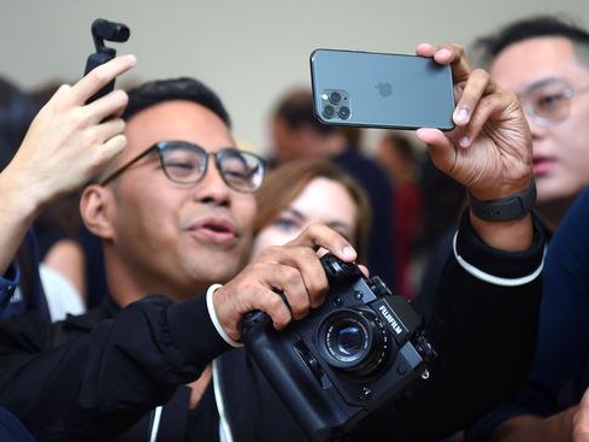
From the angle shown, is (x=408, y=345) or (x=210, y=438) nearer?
(x=408, y=345)

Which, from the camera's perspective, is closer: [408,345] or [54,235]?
[408,345]

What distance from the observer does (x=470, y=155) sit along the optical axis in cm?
142

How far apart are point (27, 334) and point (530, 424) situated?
754 mm

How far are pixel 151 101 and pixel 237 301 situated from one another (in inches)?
29.0

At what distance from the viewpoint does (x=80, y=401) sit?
54.1 inches

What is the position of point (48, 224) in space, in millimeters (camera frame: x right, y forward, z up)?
(-618, 2714, -9)

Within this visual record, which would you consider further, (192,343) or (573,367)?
(573,367)

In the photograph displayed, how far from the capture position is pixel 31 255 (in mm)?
1890

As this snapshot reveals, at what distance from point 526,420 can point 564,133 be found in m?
0.80

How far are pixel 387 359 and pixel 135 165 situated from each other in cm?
75

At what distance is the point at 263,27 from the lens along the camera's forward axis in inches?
196

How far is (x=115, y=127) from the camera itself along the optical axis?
1.49 m

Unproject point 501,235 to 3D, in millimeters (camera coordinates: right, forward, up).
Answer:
(271, 1433, -19)

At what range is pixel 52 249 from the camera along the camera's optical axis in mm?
2592

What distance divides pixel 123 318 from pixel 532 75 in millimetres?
1174

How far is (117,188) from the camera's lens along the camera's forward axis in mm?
1915

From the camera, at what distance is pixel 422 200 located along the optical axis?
3266 mm

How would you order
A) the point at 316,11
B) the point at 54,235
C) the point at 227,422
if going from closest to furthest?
1. the point at 227,422
2. the point at 54,235
3. the point at 316,11

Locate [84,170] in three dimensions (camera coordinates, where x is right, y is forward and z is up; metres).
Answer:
(-0.28, 1.45, 0.07)

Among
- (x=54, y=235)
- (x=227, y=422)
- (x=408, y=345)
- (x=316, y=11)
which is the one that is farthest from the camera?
(x=316, y=11)

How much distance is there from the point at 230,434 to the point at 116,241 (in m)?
0.49

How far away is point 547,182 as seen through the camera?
217cm
